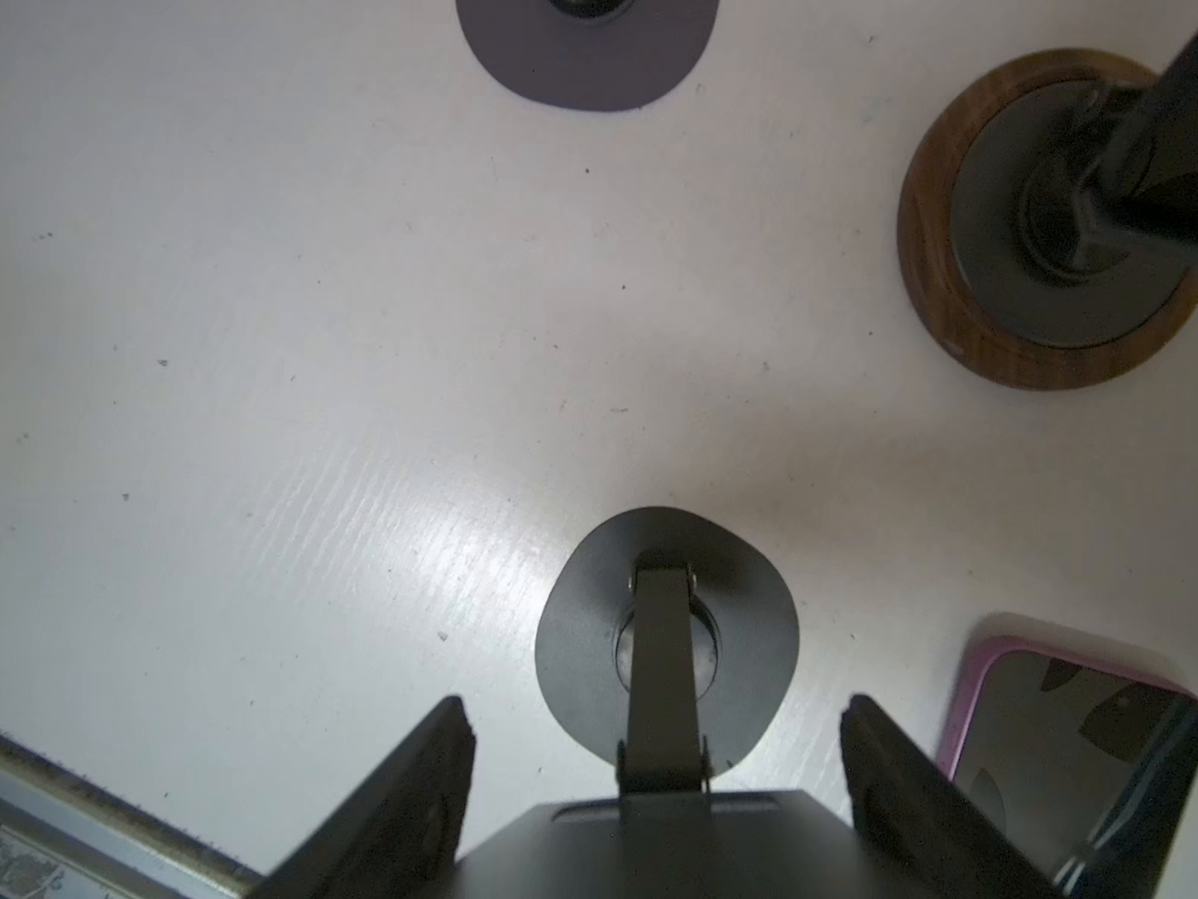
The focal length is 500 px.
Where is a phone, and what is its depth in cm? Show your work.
Position in the image: (1076, 741)
Opposite edges: (944, 735), (1183, 807)
Size in the image = sqrt((1183 - 944)^2 + (807 - 735)^2) = 250 px
Real size ≈ 7.5 cm
Depth = focal length * real size / size in the image = 500 * 7.5 / 250 = 15.0 cm
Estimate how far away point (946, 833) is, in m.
0.063
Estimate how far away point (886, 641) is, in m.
0.164
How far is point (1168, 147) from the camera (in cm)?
8.4
